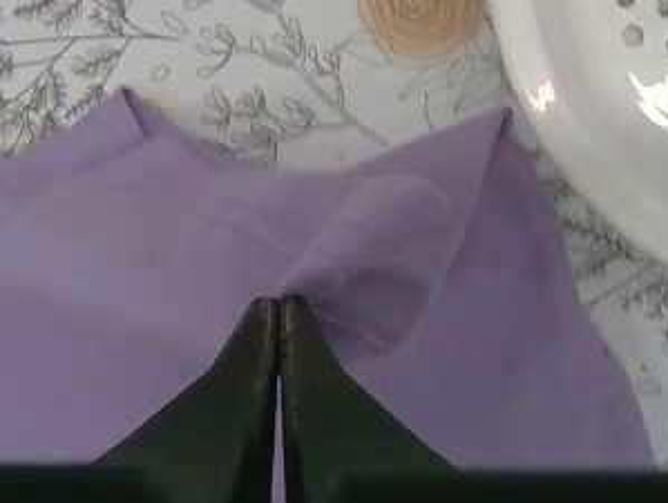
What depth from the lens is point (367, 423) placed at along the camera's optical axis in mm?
93

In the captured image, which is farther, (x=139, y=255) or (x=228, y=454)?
(x=139, y=255)

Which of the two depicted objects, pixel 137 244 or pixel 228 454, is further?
pixel 137 244

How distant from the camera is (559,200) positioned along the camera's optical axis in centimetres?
26.9

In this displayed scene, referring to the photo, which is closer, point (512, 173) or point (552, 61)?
point (552, 61)

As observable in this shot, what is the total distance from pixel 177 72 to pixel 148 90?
1.2 cm

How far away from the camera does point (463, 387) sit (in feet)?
0.868

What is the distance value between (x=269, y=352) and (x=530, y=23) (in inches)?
3.96

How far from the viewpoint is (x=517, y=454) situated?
0.267m

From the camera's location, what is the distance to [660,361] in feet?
0.878

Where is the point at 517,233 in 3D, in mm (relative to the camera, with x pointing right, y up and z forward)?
(53, 6, 260)

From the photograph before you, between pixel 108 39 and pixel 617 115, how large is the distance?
16.6cm

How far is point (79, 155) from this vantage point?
0.288 metres

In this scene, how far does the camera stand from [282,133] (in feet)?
0.928

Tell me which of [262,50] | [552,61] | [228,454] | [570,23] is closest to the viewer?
[228,454]

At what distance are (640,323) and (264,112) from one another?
0.132 metres

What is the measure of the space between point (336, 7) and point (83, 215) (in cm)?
10.4

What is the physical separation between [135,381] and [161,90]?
0.314 ft

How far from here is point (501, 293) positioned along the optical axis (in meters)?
0.261

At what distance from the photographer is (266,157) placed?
0.284 meters

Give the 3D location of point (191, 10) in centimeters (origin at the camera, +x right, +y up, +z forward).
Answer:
(-4.7, 8.0, 28.5)

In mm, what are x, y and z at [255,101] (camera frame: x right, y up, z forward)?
(-26, 49, 284)

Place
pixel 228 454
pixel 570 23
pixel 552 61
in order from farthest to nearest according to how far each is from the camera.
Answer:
pixel 570 23 → pixel 552 61 → pixel 228 454
